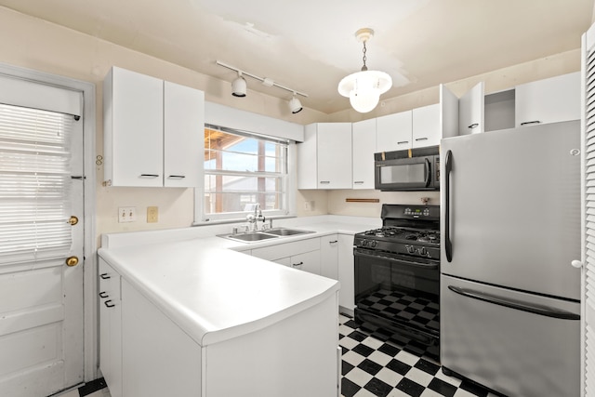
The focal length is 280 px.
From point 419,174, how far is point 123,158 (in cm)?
233

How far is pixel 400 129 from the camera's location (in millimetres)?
2748

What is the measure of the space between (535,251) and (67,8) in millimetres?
3026

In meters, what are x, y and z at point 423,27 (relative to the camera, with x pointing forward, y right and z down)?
(1.81, 0.82, -1.12)

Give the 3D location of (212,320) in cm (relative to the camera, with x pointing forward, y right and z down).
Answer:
(81, -25, 36)

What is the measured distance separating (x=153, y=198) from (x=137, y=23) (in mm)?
1199

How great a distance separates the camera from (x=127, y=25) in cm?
177

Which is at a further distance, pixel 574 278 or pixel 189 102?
pixel 189 102

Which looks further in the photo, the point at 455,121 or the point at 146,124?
the point at 455,121

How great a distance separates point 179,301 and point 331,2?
1.69m

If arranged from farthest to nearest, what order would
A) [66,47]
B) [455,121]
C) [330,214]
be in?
[330,214]
[455,121]
[66,47]

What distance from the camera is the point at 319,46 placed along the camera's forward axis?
203 cm

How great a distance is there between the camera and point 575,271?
145 centimetres

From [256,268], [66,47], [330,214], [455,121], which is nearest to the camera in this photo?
[256,268]

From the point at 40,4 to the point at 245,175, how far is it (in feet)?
6.02

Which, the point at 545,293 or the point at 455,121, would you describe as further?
the point at 455,121

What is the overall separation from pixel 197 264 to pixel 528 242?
1.86m

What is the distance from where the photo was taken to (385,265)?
7.61ft

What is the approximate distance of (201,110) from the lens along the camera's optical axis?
2123 mm

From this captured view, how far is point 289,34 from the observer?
1874mm

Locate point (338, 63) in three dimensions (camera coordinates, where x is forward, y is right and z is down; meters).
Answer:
(2.29, 0.34, -1.12)

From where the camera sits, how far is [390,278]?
2.29 metres

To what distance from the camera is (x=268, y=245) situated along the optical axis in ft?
7.28
